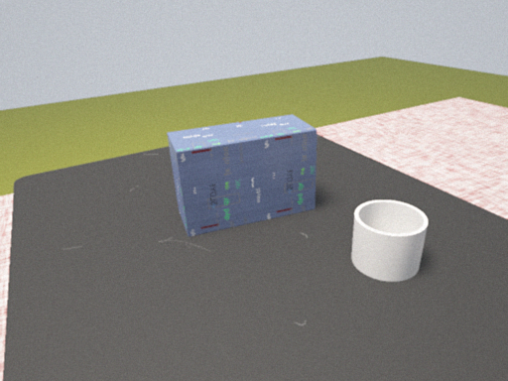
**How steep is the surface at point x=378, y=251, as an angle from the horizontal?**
around 90°

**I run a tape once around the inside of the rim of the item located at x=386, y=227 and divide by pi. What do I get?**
around 4.2 cm

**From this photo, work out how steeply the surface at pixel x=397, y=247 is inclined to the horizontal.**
around 90°

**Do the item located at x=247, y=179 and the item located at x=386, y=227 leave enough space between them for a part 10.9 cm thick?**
no

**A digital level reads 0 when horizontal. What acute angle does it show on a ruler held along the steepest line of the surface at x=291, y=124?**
around 0°

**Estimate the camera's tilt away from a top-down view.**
around 63°

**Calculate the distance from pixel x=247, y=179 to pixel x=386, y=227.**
around 11.1 cm

